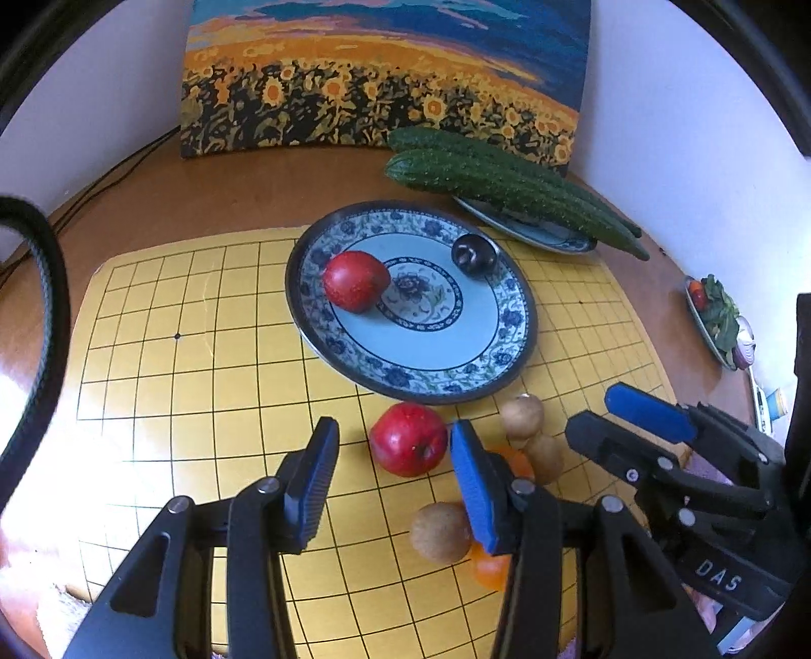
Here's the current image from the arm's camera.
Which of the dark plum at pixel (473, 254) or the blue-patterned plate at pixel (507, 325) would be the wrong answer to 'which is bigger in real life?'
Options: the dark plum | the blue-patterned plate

the dark plum

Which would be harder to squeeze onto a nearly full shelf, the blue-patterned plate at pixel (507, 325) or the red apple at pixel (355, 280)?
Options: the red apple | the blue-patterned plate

the blue-patterned plate

